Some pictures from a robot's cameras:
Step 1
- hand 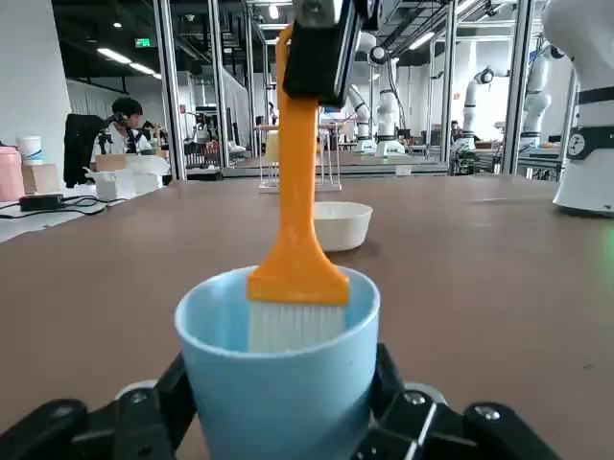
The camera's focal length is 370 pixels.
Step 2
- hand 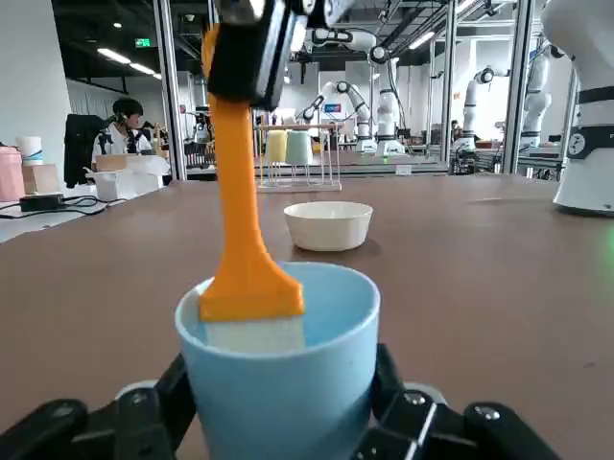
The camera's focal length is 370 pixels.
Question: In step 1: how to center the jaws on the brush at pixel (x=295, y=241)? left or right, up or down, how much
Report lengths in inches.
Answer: 0.2 in to the right; 2.0 in up.

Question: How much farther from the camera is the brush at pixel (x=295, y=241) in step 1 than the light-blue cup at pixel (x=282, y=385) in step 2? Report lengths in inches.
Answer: 1.1 in.

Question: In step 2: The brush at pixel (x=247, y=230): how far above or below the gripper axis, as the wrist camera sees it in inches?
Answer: 2.2 in up.

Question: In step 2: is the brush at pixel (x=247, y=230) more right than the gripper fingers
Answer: No.

